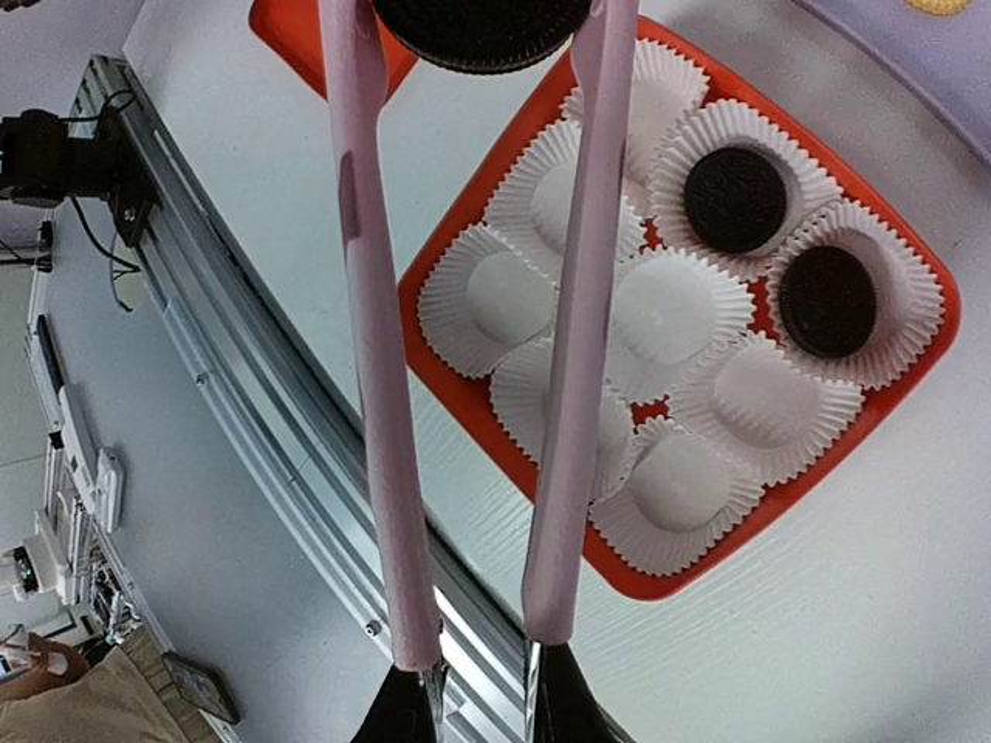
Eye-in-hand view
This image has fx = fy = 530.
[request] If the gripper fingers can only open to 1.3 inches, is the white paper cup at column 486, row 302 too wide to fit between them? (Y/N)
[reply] Y.
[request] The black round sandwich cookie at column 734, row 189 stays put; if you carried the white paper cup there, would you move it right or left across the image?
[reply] Right.
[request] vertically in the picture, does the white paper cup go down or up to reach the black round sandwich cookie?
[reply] Up.
